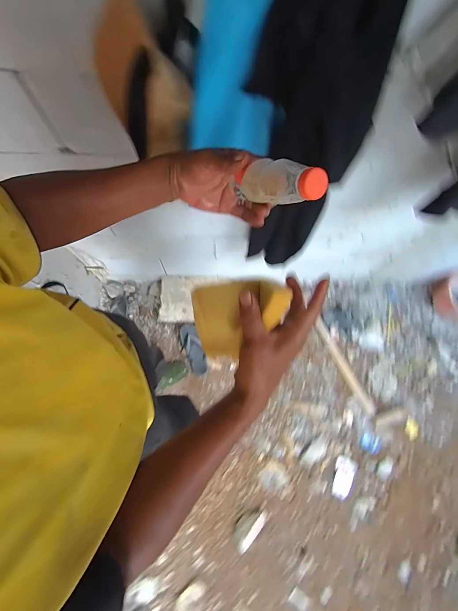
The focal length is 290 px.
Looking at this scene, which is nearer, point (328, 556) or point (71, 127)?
point (71, 127)

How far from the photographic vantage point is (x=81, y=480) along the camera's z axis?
245 millimetres

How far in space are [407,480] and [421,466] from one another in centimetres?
8.9

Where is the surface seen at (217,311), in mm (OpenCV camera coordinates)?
(-16, 9, 387)

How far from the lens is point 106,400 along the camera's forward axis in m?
0.319

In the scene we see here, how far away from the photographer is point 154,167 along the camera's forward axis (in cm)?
38.0

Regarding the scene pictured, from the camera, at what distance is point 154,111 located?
15.54 inches

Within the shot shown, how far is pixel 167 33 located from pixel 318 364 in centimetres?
125.4

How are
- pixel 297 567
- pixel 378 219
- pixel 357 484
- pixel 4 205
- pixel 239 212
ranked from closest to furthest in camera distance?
pixel 4 205 → pixel 239 212 → pixel 378 219 → pixel 297 567 → pixel 357 484

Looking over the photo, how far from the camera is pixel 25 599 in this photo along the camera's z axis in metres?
0.173

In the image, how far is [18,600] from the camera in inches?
6.68

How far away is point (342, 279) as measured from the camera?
151.7 cm

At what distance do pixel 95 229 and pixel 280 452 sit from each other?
3.954 ft

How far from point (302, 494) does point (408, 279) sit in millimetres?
1178

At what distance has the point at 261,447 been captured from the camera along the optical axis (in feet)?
4.189

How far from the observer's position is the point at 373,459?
1253 millimetres

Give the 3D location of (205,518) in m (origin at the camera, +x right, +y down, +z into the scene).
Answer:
(-0.097, 0.885, 1.198)

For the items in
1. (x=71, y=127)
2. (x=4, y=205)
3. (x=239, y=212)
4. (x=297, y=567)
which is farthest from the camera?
(x=297, y=567)

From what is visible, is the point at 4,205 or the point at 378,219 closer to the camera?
the point at 4,205

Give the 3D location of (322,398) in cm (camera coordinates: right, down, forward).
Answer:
(44.4, 44.2, 136.9)

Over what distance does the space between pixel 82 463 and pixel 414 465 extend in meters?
1.545

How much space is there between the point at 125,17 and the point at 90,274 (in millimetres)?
1106

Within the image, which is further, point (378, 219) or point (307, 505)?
point (307, 505)
